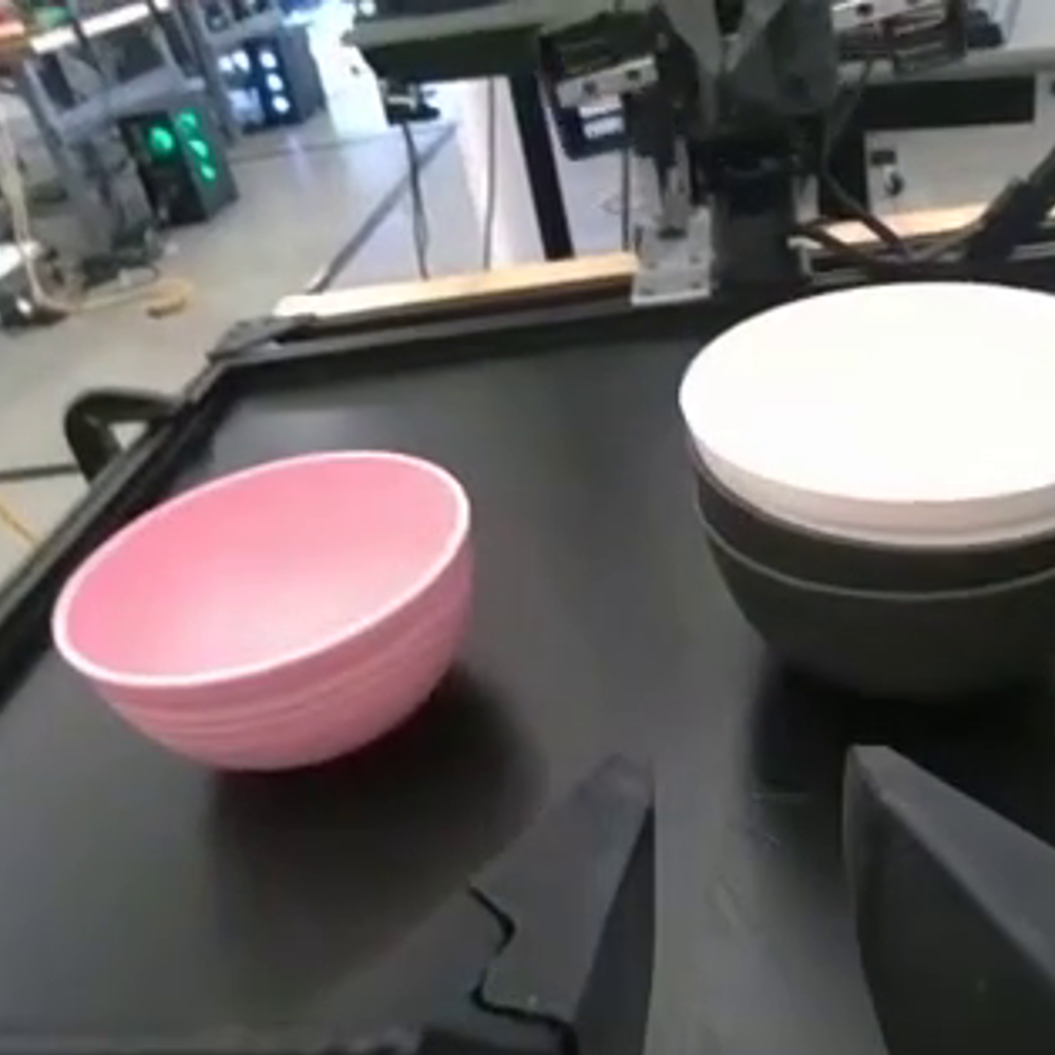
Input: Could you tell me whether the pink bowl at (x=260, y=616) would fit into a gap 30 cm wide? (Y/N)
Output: Y
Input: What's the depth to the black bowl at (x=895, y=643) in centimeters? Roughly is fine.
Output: about 34 cm
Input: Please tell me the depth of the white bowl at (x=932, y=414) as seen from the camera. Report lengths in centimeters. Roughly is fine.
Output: about 37 cm
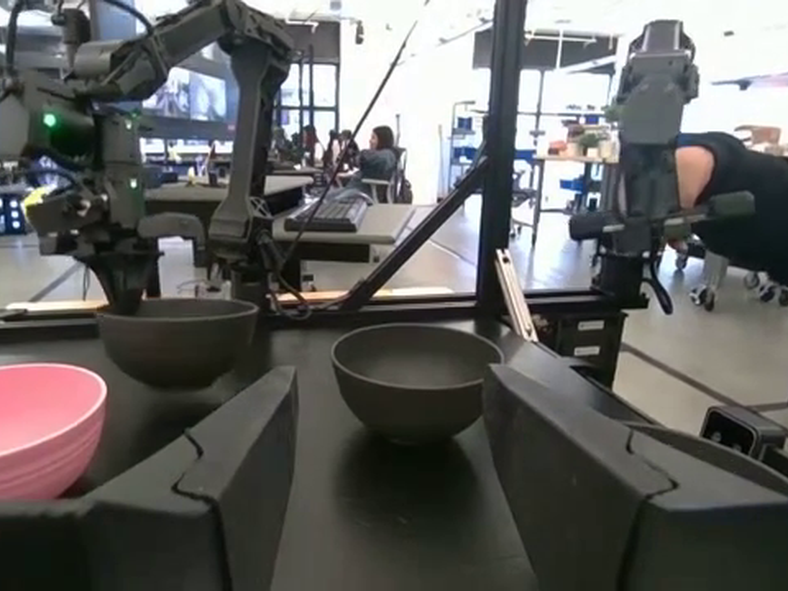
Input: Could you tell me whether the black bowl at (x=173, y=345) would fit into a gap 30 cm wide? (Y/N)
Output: Y
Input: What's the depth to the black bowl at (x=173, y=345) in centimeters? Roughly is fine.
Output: about 49 cm
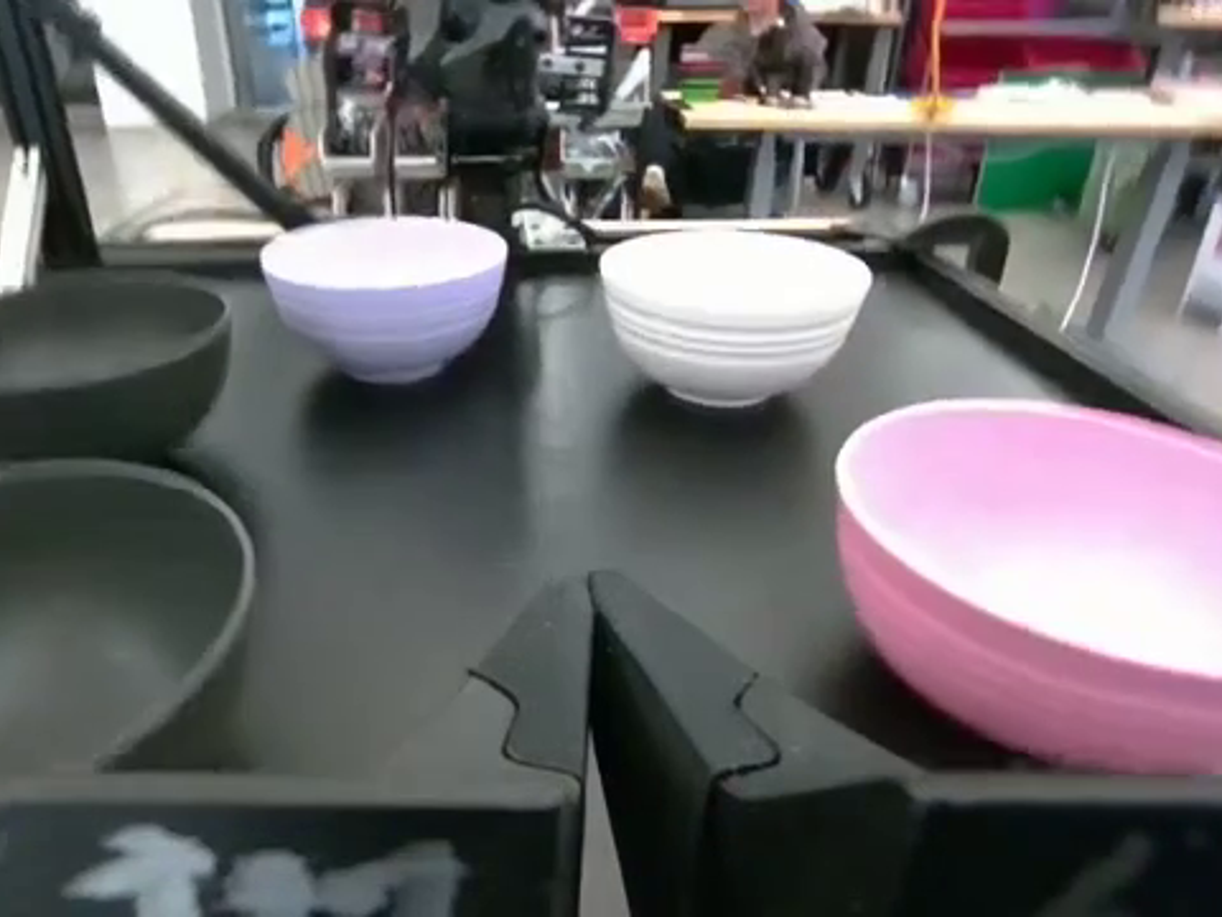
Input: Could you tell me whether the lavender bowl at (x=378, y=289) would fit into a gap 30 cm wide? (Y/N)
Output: Y
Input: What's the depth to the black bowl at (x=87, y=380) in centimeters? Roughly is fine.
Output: about 34 cm
